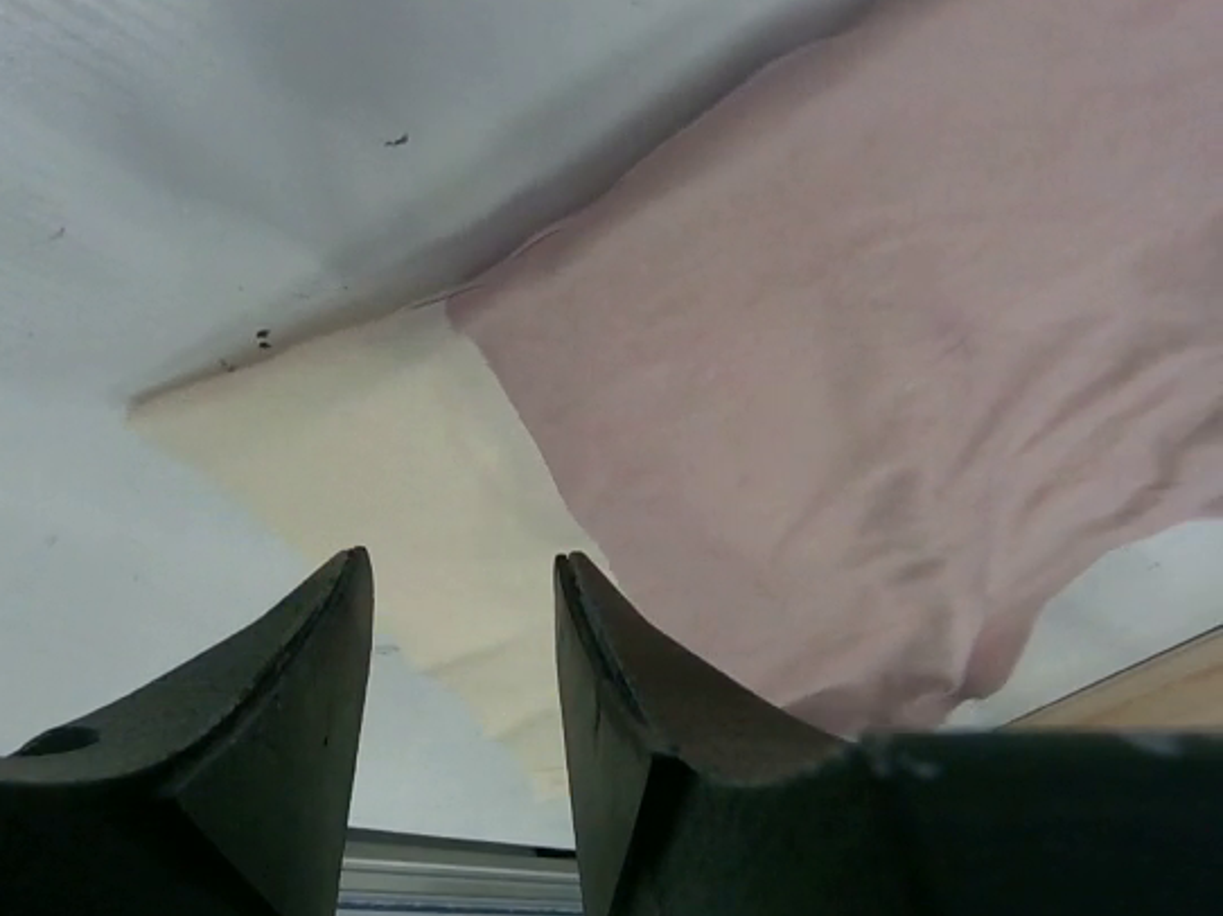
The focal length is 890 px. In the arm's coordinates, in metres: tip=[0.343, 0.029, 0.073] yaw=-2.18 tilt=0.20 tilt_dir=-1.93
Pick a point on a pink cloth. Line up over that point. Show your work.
Pink cloth: pixel (869, 362)
Where the gripper would land: (423, 336)
Gap right in the image ≈ 0.108 m
Gap up in the image ≈ -0.024 m
Image right, in the arm's axes = (cos(yaw), sin(yaw)) = (cos(-2.18), sin(-2.18)) = (-0.572, -0.820)
Image up, in the arm's axes = (-sin(yaw), cos(yaw)) = (0.820, -0.572)
Move = gap right × image right + gap up × image up = 0.108 × (-0.572, -0.820) + (-0.024) × (0.820, -0.572) = (-0.081, -0.075) m
Target = tip + move = (0.343, 0.029) + (-0.081, -0.075) = (0.262, -0.046) m
Distance to move = √((-0.081)² + (-0.075)²) = 0.110 m
Lined up before moving (within 0.02 m)? 0.110 ≥ 0.02, so no
